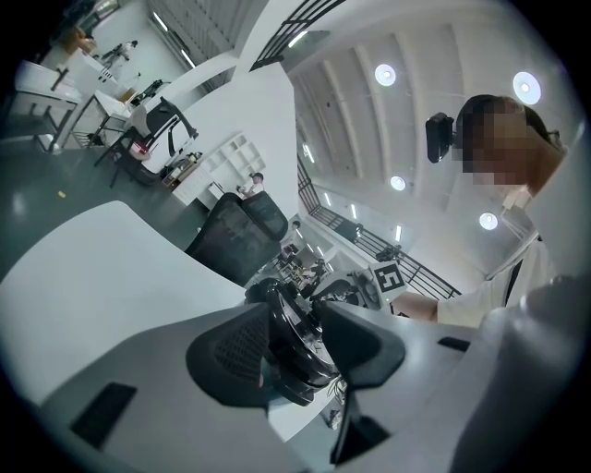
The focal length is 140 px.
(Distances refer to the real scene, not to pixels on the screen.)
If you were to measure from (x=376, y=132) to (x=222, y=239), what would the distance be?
678.8 cm

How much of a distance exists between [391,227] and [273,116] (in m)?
7.250

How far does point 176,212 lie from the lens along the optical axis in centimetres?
211.6

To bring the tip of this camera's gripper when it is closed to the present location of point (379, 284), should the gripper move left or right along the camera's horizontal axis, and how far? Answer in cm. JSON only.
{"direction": "right", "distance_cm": 17.6}

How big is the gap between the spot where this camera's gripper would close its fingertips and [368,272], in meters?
0.248

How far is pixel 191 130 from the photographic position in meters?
1.596

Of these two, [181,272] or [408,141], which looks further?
[408,141]

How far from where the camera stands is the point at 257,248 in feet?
2.940

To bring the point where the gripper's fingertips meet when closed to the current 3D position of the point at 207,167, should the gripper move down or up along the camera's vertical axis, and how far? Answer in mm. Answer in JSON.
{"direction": "up", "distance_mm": 1512}

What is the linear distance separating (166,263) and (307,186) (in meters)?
6.919

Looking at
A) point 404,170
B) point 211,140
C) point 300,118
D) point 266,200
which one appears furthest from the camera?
point 300,118

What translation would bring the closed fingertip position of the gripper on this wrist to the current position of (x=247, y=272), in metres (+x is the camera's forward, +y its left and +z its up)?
(0.810, 0.324, -0.235)

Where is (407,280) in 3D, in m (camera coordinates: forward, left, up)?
(3.703, -3.743, -1.613)

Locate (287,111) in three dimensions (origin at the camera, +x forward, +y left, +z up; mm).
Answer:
(3096, 160, 3254)

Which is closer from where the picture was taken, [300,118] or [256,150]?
[256,150]

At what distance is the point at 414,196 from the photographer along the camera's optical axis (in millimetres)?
5056

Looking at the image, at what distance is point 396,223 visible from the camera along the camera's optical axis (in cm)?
594.8

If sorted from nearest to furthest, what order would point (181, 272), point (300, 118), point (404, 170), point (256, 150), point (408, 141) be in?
point (181, 272) < point (256, 150) < point (408, 141) < point (404, 170) < point (300, 118)

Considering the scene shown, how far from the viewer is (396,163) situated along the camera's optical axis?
4.844 metres

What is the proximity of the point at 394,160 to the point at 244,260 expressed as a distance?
269.89 inches

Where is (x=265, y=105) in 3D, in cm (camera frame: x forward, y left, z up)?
(276.5, 70.2, 315.0)

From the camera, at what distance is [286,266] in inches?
265.52

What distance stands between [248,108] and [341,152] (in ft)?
18.426

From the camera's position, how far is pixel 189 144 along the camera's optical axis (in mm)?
2277

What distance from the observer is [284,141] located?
11.474 ft

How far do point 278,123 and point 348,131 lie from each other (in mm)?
3997

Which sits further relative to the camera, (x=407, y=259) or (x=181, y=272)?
(x=407, y=259)
